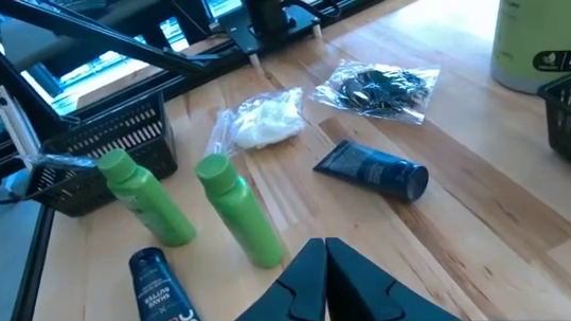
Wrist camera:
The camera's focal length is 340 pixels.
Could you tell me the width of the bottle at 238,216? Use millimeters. It measures about 25 mm.
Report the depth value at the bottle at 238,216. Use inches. It's 9 in away.
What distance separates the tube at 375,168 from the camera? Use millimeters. The depth is 276 mm.
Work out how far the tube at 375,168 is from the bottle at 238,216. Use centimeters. Close to 12 cm.
